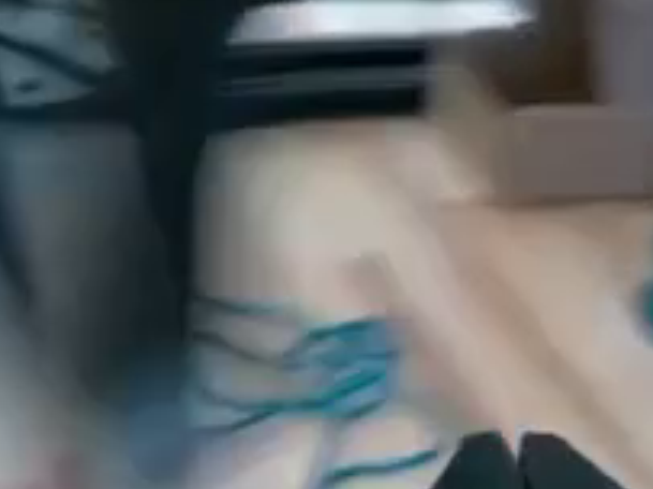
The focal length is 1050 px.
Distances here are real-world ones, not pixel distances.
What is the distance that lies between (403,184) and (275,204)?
71 millimetres

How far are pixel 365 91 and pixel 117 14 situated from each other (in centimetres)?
49.1

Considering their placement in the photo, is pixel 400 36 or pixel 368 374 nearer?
pixel 368 374

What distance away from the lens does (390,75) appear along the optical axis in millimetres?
615

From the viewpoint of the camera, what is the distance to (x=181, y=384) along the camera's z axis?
11.5 centimetres

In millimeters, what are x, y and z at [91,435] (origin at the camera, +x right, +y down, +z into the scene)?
(-25, 21, 115)

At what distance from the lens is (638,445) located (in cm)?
37.7

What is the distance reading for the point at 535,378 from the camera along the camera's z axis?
409 millimetres

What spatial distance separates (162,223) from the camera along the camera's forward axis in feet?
0.374

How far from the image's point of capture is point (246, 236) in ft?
1.587

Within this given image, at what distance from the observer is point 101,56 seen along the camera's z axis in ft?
0.417

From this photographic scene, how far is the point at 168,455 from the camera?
117 mm

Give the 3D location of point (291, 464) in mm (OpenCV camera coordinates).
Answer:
(-11, 76, 357)

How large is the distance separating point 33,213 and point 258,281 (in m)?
0.342

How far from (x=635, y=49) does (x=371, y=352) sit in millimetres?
207

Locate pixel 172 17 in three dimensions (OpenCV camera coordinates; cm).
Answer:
(-1.6, -2.5, 11.8)

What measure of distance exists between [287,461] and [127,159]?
0.256m

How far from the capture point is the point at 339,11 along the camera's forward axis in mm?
727
